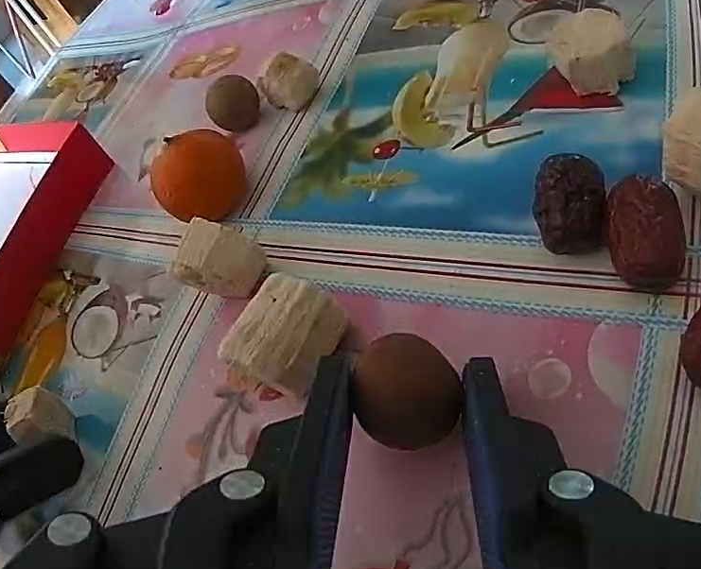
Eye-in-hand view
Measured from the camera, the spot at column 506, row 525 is 7 cm away.
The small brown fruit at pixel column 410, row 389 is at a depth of 11 cm.
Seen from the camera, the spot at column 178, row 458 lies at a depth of 16 cm.
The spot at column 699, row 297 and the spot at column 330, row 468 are 9 cm apart.
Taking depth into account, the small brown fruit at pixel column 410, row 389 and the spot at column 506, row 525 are 4 cm apart.
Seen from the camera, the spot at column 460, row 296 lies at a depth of 15 cm.
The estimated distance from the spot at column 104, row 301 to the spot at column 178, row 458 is 8 cm.
